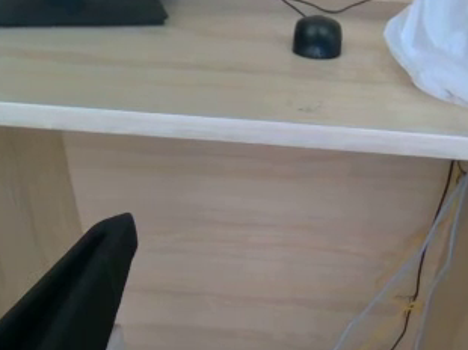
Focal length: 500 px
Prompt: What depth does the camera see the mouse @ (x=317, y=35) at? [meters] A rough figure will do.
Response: Somewhere near 0.52m.

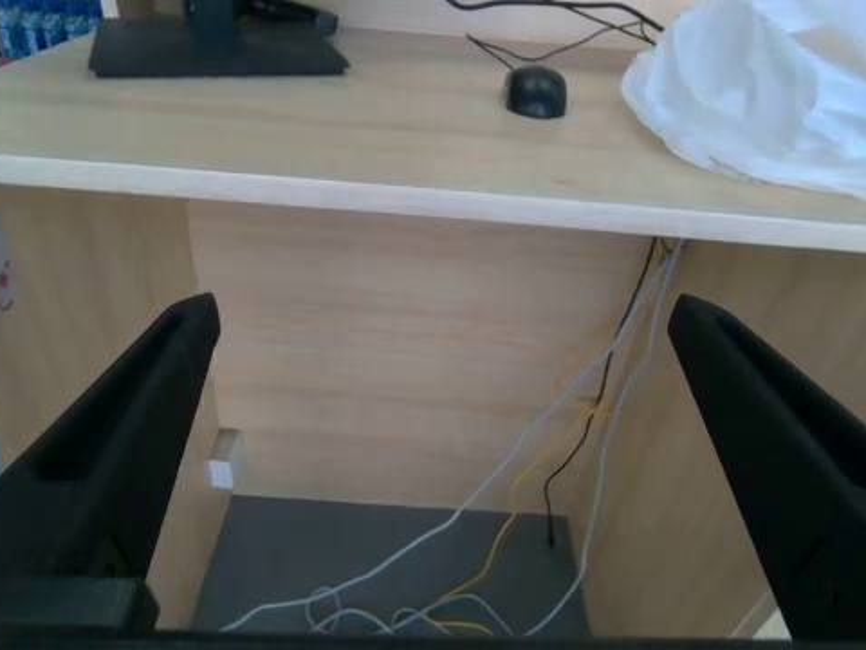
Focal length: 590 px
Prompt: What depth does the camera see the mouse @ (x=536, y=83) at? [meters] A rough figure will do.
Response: Somewhere near 0.52m.

